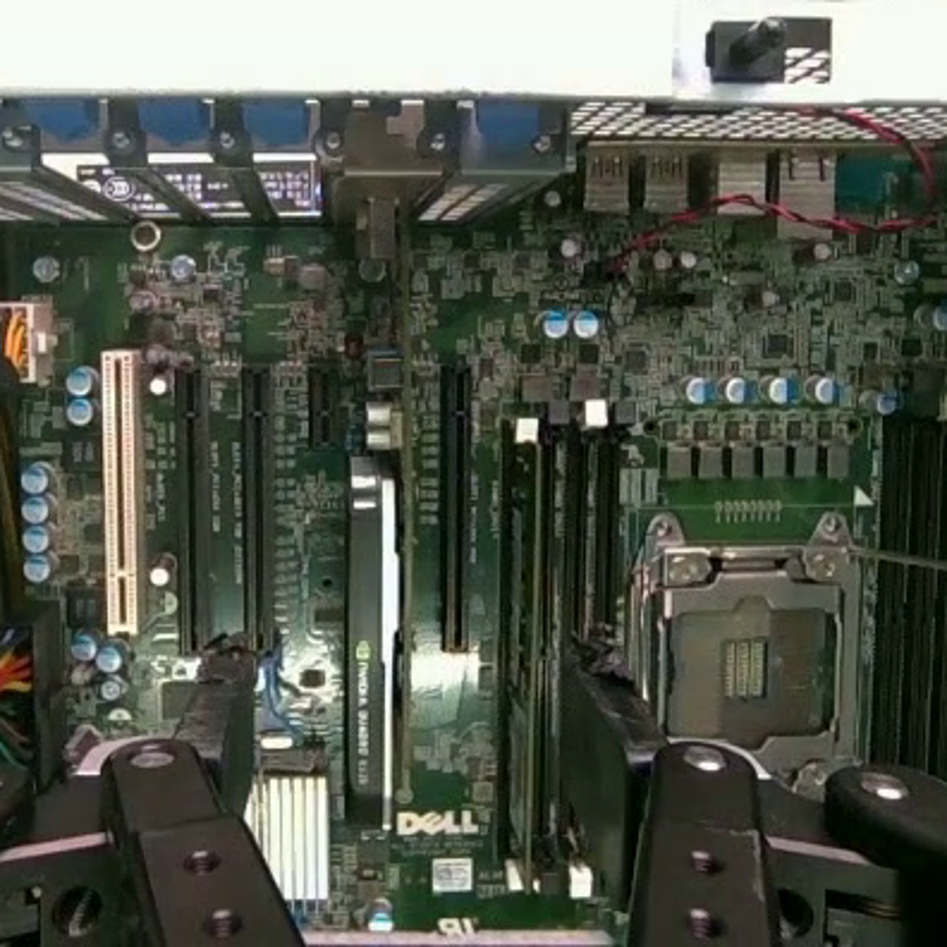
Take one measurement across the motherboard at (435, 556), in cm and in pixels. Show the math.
Real size ≈ 26.6 cm
Endpoints: (56, 601), (881, 505)
Size in pixels = sqrt((881 - 56)^2 + (601 - 505)^2) = 831 px
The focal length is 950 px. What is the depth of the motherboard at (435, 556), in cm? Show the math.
Distance from the camera = focal length * real size / size in pixels = 950 * 26.6 / 831 = 30.4 cm
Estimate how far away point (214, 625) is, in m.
0.298
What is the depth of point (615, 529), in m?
0.298
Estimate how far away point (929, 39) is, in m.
0.144
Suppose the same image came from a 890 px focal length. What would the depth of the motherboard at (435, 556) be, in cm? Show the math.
Distance from the camera = focal length * real size / size in pixels = 890 * 26.6 / 831 = 28.5 cm
